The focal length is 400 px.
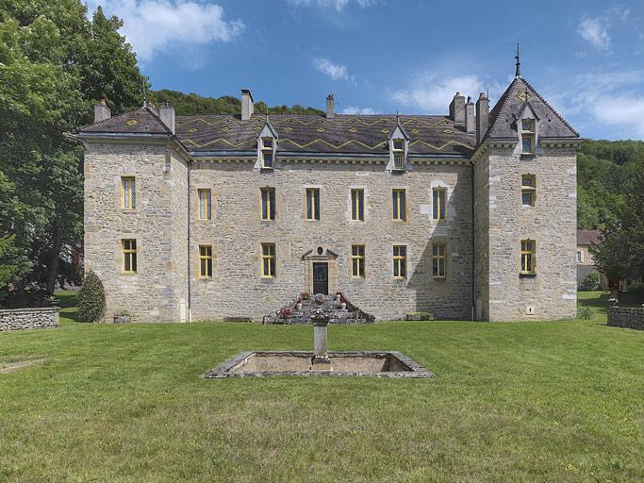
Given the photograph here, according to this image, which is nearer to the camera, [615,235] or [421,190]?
[421,190]

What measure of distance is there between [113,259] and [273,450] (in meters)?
17.2

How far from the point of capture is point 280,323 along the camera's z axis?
1897 centimetres

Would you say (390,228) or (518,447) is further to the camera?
(390,228)

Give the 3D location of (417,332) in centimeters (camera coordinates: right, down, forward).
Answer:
(380, 363, 1588)

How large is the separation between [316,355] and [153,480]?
18.8ft

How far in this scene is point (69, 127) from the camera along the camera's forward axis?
23.2 metres

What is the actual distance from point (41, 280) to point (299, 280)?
55.7 ft

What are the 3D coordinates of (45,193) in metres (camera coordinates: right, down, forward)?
(-15.46, -2.67, 22.25)

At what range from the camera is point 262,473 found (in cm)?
445

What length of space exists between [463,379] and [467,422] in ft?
8.35

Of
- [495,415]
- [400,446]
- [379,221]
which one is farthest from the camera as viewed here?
[379,221]

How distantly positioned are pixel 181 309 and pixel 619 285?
124 ft

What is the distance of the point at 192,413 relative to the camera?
6.21 metres

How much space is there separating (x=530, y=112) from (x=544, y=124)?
47.6 inches

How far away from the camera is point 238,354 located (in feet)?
35.4

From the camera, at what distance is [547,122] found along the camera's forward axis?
2097cm

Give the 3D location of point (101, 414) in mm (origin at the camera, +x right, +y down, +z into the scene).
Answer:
(-3465, 2717, 6242)

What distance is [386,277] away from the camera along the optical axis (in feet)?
72.8

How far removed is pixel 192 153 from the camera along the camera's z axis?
851 inches

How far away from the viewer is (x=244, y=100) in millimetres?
25078

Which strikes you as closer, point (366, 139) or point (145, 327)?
point (145, 327)

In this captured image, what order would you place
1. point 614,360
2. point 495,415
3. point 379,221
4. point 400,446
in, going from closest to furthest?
point 400,446
point 495,415
point 614,360
point 379,221
